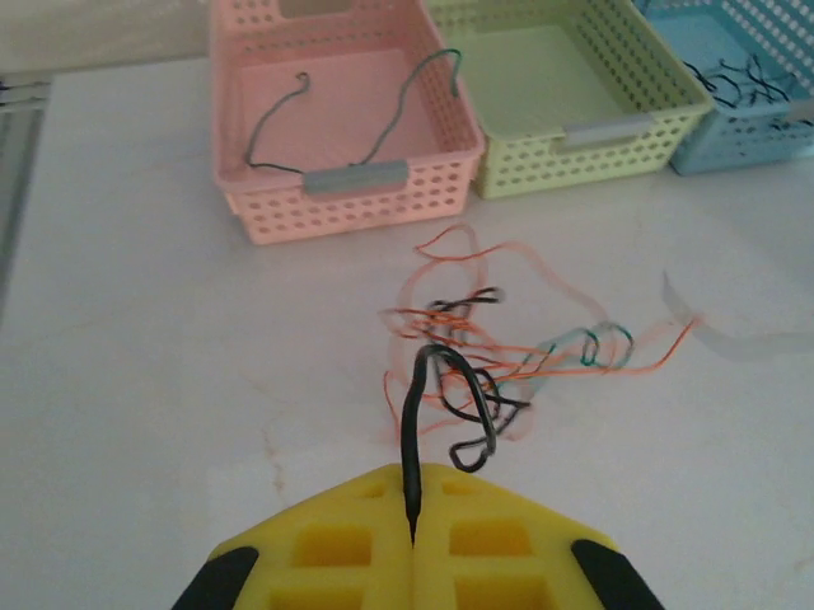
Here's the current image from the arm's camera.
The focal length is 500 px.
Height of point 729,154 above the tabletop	2.8 cm
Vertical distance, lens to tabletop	34.6 cm
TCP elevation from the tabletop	24.8 cm
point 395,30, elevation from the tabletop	3.1 cm
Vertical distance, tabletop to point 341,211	3.6 cm
